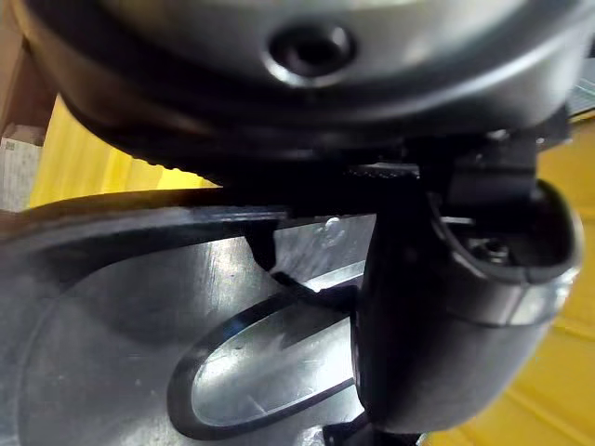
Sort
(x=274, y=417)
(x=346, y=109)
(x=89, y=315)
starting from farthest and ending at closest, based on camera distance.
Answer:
(x=274, y=417)
(x=89, y=315)
(x=346, y=109)

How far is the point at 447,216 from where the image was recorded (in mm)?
57

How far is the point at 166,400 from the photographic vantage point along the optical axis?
0.296 feet

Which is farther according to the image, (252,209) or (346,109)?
(252,209)

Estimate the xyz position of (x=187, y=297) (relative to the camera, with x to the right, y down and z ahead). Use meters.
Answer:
(-0.035, 0.017, 0.080)

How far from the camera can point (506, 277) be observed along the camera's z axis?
0.154 feet

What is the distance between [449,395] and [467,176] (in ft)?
0.168

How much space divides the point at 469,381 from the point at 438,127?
5.5 centimetres

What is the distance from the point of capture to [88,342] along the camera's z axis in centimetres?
7.1

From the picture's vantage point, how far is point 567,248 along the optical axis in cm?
5.0

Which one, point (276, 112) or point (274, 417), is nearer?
point (276, 112)

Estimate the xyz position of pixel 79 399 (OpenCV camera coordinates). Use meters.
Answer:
(-0.063, 0.044, 0.075)

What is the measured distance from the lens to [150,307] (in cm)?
7.6

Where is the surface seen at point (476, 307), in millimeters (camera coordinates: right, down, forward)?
(30, 12, 50)

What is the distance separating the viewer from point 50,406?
2.75 inches

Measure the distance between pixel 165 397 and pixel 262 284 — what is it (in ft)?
0.158

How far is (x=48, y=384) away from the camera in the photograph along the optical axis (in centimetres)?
6.8

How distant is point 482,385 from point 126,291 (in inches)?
3.47

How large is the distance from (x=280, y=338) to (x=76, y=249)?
68mm

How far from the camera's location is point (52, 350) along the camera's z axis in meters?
0.067

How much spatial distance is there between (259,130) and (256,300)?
0.188 ft

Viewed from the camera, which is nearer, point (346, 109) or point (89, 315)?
point (346, 109)

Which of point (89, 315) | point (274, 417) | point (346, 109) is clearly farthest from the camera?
point (274, 417)
